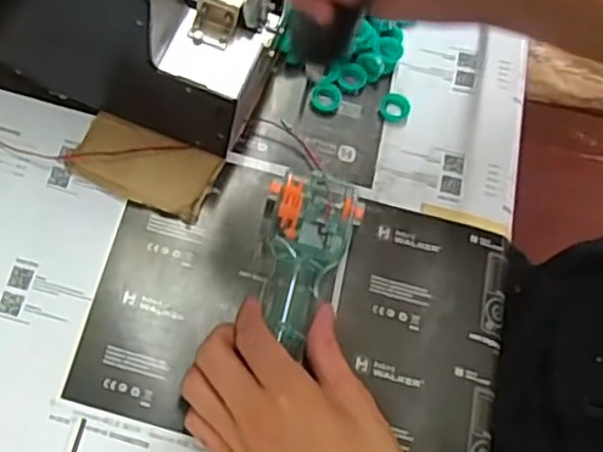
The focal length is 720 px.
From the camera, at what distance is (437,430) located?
45.5cm

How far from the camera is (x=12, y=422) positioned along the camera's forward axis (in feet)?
1.332

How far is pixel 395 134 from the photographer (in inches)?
20.99

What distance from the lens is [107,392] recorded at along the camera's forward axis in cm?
42.2

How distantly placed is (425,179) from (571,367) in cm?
15.4

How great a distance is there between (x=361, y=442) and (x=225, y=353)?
0.086 metres

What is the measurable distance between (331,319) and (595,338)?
0.187m

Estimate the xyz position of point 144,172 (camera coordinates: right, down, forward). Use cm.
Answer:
(-10.5, -3.6, 47.1)

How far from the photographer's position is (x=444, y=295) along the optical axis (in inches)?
19.24

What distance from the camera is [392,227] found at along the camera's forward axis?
500 millimetres

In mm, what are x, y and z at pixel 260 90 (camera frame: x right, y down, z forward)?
(-29, -94, 499)

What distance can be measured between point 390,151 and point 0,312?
28.7 cm

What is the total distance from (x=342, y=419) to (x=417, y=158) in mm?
211

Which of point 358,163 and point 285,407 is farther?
point 358,163

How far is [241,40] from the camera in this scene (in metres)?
0.444

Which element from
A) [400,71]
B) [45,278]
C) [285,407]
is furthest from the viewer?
[400,71]

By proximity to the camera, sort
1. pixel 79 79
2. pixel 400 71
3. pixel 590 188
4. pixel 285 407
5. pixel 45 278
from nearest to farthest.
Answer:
pixel 285 407 → pixel 45 278 → pixel 79 79 → pixel 400 71 → pixel 590 188

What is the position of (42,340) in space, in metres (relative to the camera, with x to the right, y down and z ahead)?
(-0.158, 0.070, 0.426)

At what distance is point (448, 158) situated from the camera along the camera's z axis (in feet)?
1.730

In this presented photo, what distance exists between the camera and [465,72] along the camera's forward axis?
1.822ft

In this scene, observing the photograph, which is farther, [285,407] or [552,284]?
[552,284]

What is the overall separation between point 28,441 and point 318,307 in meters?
0.189
